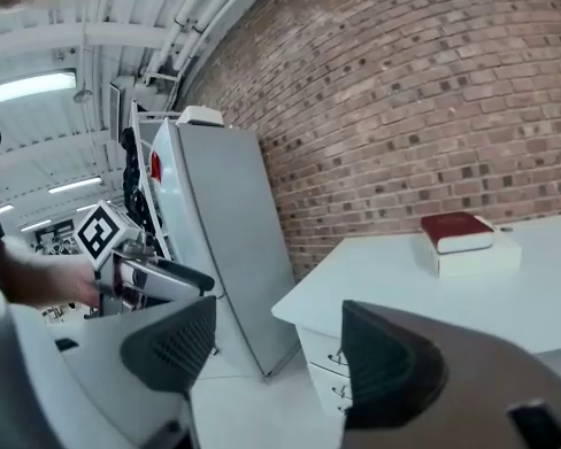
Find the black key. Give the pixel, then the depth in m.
no black key visible
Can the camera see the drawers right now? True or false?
true
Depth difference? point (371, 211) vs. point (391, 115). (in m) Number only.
0.193
